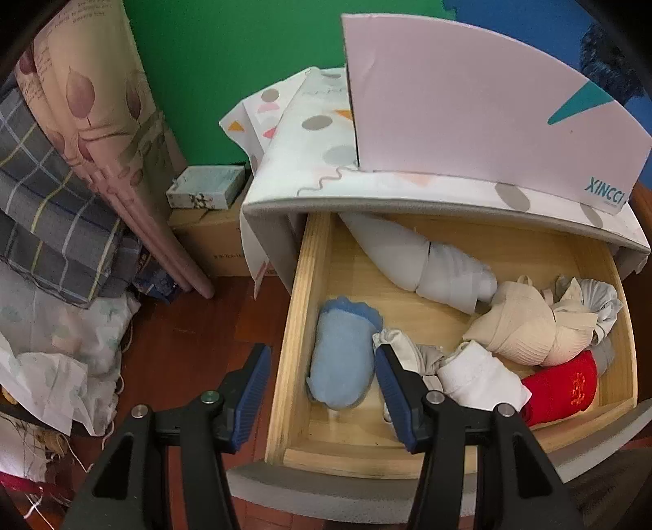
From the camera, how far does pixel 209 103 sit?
0.430 meters

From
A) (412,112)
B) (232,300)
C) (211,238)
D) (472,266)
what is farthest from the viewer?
(232,300)

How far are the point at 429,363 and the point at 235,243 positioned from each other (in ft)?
1.646

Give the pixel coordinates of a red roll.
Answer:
(562,387)

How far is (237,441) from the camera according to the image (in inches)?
2.65

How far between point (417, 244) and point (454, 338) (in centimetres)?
10.7

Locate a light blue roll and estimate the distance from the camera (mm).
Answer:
(342,367), 194 mm

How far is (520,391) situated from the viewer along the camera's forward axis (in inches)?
5.88

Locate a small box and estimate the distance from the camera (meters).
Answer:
(208, 188), 0.521 meters

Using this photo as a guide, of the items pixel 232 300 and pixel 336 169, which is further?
pixel 232 300

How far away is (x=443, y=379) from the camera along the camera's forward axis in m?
0.181

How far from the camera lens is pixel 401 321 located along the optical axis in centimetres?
25.1

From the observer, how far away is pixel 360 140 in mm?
147

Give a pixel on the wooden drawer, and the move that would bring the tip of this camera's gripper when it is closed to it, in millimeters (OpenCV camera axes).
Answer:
(294, 326), offset (-21, 0, 58)

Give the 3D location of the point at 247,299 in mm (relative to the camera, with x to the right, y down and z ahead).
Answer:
(-207, 51, 668)

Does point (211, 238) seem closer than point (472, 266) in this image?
No

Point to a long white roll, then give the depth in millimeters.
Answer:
(412, 261), 239 millimeters

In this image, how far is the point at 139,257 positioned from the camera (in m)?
0.533

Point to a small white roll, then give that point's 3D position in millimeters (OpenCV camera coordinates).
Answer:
(481,379), at (131, 81, 164)

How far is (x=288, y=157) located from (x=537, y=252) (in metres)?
0.347

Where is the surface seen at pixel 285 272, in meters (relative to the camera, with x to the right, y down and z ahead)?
(-0.038, -0.008, 0.257)

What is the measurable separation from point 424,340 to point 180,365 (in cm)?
64.6

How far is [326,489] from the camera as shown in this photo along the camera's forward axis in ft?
0.344
